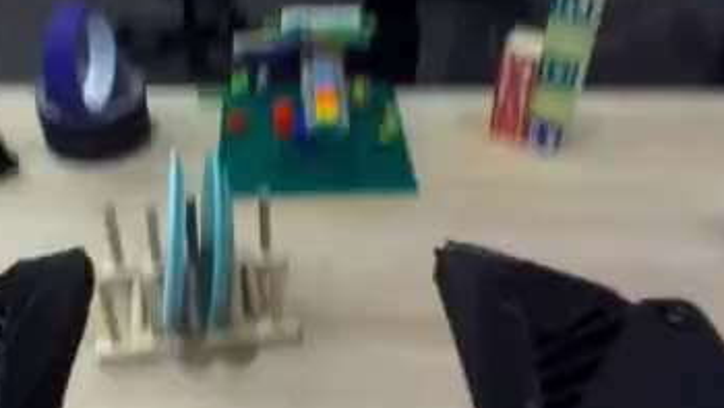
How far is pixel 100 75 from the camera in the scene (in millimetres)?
634

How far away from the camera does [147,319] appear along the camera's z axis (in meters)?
0.478

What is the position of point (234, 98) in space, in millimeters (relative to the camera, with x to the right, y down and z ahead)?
(-119, -98, 696)

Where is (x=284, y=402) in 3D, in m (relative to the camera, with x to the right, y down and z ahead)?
(-0.047, 0.118, 0.448)

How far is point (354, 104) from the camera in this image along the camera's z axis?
695mm

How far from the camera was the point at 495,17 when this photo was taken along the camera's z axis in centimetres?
261.6

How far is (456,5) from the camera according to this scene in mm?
2684

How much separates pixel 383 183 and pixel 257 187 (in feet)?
0.331

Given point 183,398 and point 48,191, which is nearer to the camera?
point 183,398

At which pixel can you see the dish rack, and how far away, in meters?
(131,324), 0.483 meters

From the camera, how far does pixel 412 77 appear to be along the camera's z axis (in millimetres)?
1653

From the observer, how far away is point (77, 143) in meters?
0.599

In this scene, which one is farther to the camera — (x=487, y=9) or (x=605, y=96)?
(x=487, y=9)

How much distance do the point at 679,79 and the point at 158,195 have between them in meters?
2.148

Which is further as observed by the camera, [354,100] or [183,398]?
[354,100]

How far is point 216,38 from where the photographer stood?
2.358 meters

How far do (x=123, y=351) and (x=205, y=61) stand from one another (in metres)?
1.927

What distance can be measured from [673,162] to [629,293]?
16.9 centimetres
